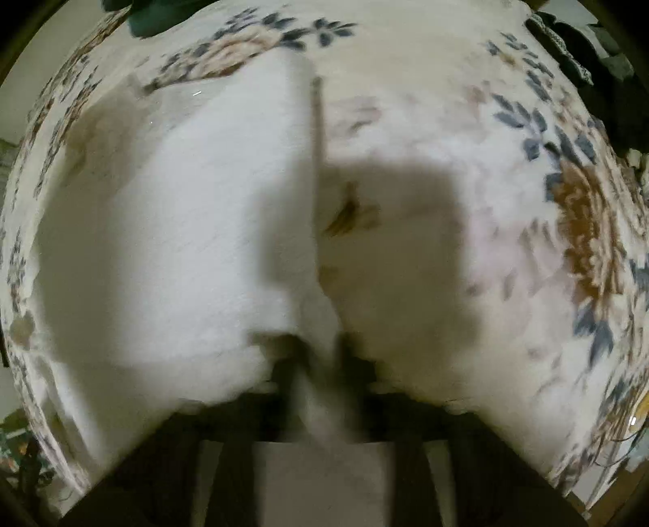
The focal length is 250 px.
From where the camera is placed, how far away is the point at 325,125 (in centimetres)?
13.5

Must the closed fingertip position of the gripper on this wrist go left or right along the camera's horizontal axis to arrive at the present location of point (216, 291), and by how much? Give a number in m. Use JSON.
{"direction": "left", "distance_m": 0.054}

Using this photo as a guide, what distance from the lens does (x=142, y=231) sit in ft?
0.377

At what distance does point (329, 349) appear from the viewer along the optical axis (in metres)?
0.118

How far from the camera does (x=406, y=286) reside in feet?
0.401

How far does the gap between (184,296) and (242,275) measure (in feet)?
0.112

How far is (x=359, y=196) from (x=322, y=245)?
0.033 metres

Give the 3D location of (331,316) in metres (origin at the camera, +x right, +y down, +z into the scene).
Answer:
(0.004, 0.022, 0.123)

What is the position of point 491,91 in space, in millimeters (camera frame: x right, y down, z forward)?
(136, -147, 127)

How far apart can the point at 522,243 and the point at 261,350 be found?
0.162 meters

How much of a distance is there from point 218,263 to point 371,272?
77mm

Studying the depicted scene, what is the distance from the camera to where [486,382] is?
4.38 inches

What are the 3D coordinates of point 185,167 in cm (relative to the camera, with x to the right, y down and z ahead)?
(-7.9, -6.0, 11.8)

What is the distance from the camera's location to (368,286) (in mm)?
124

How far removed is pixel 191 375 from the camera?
114 mm

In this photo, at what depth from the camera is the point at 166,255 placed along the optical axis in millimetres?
115

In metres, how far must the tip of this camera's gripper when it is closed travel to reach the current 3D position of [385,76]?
0.177

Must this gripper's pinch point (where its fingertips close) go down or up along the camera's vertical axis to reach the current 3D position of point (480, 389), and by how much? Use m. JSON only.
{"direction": "down", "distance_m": 0.030}

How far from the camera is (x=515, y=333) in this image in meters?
0.113

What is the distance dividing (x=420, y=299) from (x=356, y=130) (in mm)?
105

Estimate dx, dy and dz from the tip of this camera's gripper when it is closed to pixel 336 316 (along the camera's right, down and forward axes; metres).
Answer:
(0.005, -0.014, -0.005)

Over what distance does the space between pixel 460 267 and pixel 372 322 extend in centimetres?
5.7
